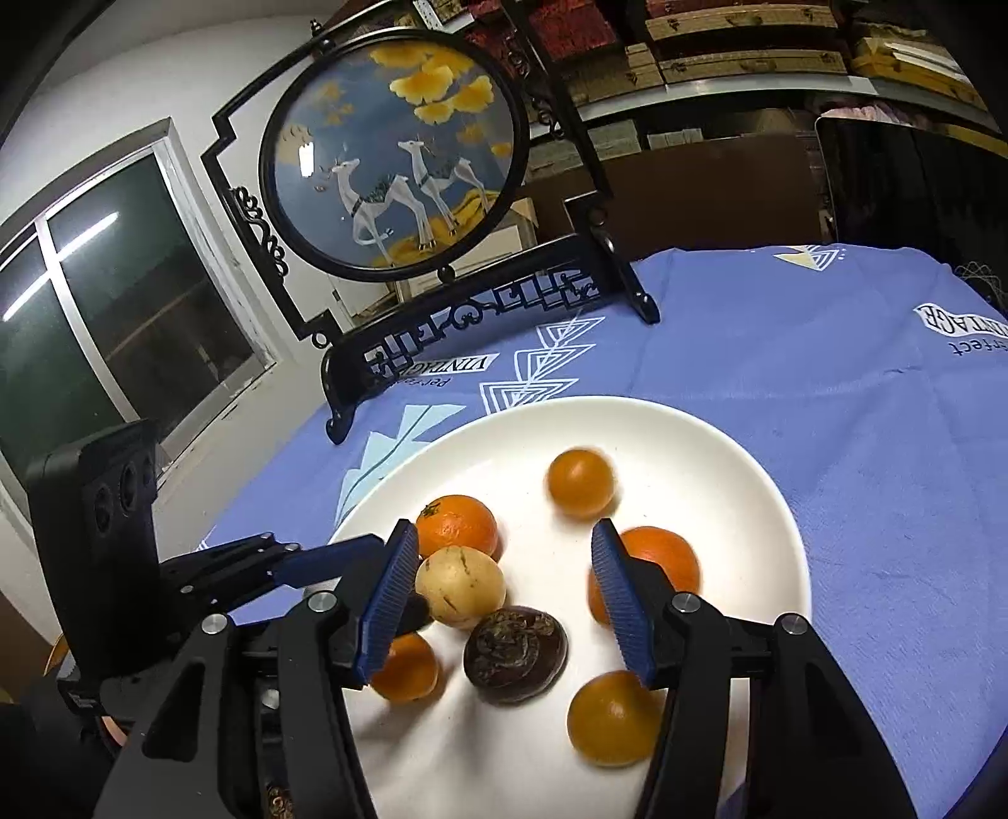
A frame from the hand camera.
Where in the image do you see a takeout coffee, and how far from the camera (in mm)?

I can't spot any takeout coffee.

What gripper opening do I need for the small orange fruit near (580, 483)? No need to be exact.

around 34 mm

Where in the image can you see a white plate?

(724, 454)

